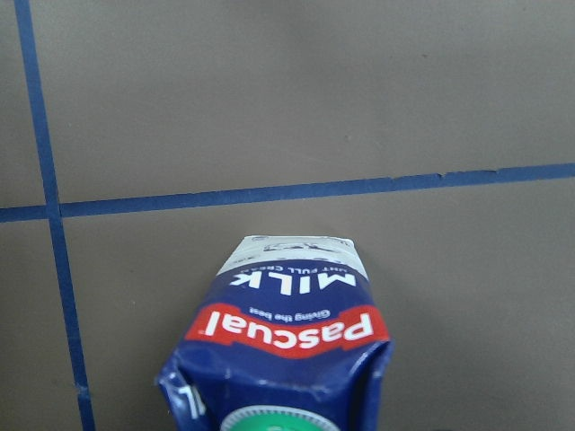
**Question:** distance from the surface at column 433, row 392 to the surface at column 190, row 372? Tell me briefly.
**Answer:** 22.4 cm

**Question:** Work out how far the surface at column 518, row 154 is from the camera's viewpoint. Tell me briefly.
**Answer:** The depth is 27.5 cm.

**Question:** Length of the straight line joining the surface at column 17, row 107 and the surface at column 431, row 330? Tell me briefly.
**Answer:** Roughly 32.4 cm in a straight line.

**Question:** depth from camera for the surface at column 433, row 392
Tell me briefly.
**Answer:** Its depth is about 29.9 cm.

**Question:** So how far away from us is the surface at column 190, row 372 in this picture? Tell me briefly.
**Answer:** I'd estimate 13.7 cm.

